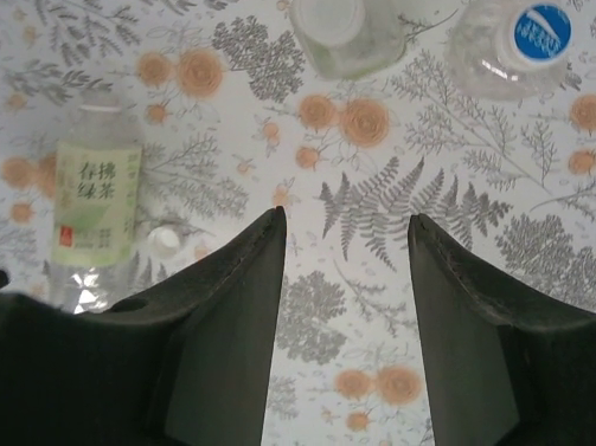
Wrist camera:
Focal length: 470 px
- In photo terms, if a rope tied to the blue cap at (543, 32) is pulled leftwards, does the blue cap at (543, 32) move away from the centre or toward the centre?
- Toward the centre.
- Cropping steadily from the left border, which object starts losing pixels first: the blue cap at (543, 32) or the greenish cap at (326, 11)?
- The greenish cap.
